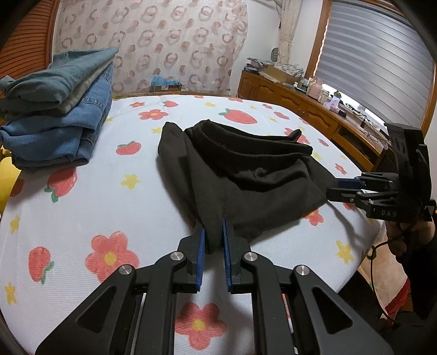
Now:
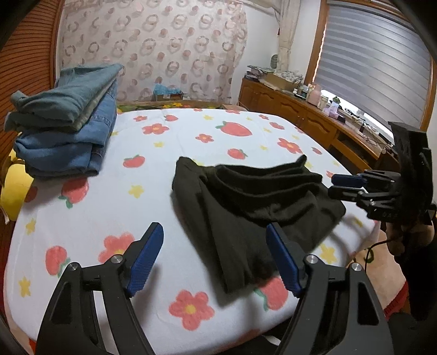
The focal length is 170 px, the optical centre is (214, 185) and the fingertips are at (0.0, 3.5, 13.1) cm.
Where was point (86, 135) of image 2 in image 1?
[76, 118]
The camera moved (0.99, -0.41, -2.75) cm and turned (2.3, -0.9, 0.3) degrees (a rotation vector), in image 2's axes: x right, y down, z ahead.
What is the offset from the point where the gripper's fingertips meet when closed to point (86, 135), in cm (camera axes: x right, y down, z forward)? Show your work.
Same point in image 1: (76, 118)
Lens distortion: too large to triangulate
Depth: about 16.0 cm
Right of the camera: about -15.8 cm
Down from the camera: about -6.2 cm
From the fingertips = (right, down, depth) - fingertips = (-15.8, -6.2, 16.0) - (0.0, 3.5, 13.1) = (-15.8, -9.7, 2.9) cm
Would the fingertips close on that exact spot? no
